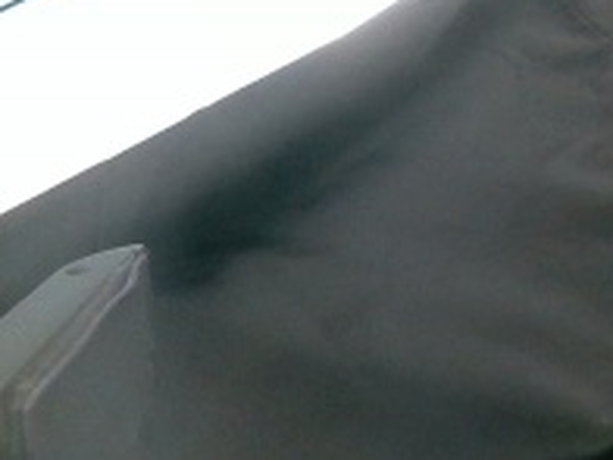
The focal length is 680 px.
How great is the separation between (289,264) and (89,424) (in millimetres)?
120

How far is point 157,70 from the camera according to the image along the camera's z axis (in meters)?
0.276

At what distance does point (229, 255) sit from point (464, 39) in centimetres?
12.2

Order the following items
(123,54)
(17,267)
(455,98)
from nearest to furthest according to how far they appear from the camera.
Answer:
(17,267) < (455,98) < (123,54)

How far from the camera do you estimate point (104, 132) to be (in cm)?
25.3

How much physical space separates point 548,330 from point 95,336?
0.121 meters

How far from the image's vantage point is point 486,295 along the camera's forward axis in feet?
0.575

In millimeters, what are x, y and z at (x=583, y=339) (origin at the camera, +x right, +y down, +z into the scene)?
(68, 27, 161)

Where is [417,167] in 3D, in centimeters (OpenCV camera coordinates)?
(3.5, -2.0, 21.3)

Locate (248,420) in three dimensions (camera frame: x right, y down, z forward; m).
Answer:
(-0.013, 0.046, 0.163)

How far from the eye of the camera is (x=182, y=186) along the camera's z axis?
0.606 feet

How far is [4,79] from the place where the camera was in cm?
29.0

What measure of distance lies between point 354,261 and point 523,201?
53 mm

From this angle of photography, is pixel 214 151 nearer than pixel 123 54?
Yes

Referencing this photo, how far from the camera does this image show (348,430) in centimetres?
15.7

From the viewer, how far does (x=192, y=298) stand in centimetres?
19.2

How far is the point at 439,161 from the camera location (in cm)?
21.3

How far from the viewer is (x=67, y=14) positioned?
322 millimetres

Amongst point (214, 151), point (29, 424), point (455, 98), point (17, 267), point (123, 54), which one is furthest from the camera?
point (123, 54)

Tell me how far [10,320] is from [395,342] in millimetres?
108

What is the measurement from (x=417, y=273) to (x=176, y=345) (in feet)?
0.220

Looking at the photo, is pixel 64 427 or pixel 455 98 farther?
pixel 455 98

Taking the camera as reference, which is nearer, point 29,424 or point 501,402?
point 29,424
